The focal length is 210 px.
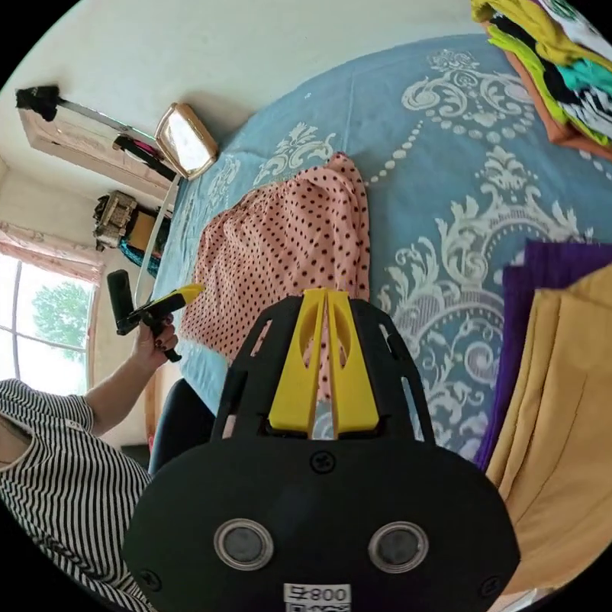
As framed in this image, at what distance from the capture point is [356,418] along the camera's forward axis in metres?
0.062

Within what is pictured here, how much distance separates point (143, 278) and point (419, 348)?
5.219 feet

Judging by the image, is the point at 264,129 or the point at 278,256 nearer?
the point at 278,256

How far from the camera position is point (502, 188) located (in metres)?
0.173

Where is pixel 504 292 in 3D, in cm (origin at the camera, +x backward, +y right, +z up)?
(-15.8, 20.0, 1.2)

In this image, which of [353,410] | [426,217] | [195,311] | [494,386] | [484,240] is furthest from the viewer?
[195,311]

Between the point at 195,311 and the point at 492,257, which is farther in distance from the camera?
the point at 195,311

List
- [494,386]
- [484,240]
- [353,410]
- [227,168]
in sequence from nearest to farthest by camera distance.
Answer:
1. [353,410]
2. [494,386]
3. [484,240]
4. [227,168]

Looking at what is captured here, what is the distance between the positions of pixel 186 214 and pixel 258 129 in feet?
2.136

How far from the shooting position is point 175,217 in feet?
4.094

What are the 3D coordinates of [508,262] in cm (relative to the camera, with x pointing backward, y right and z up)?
(-16.9, 22.7, 4.8)

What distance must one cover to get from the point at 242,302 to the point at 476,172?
49.2 cm

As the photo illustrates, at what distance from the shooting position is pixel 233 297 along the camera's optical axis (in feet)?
1.629

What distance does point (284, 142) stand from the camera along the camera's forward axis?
1.748 ft

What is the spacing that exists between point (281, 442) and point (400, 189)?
1.129 ft

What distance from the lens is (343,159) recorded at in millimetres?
325

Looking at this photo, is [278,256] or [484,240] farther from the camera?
[278,256]

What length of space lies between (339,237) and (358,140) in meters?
0.251

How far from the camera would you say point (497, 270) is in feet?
0.583

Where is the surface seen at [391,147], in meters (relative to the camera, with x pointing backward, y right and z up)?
(-0.298, 0.147, 0.282)

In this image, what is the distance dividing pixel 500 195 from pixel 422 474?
0.312 m

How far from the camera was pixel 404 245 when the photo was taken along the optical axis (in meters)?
0.261

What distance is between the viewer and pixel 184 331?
612 millimetres
